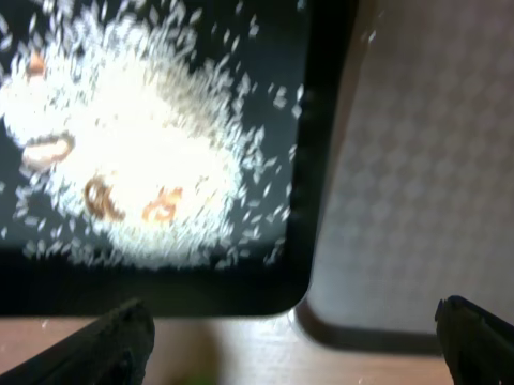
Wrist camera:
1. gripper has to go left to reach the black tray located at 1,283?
yes
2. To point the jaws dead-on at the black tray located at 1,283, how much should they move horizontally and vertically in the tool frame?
The sideways and vertical offset from the gripper's axis to the black tray located at 1,283 is 162 mm to the left and 57 mm down.
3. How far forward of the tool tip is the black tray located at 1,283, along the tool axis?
In the pointing direction, the distance still to close between the jaws and the black tray located at 1,283 is 78 mm.
